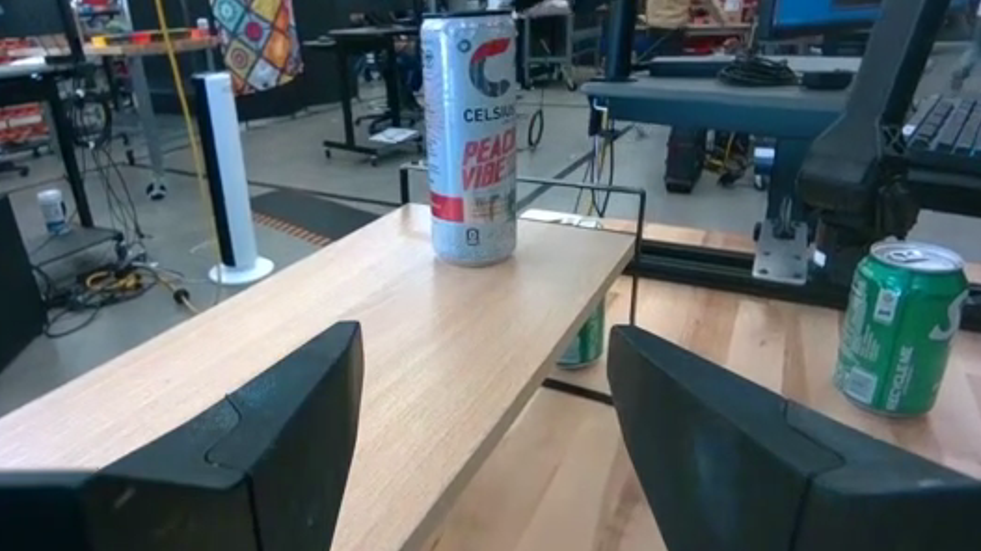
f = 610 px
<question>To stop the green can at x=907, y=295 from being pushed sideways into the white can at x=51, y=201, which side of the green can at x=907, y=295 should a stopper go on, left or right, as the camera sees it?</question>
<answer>left</answer>
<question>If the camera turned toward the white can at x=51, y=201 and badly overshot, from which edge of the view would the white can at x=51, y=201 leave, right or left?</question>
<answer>right</answer>
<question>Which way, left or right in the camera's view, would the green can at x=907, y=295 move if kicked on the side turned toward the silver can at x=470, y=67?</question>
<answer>right</answer>
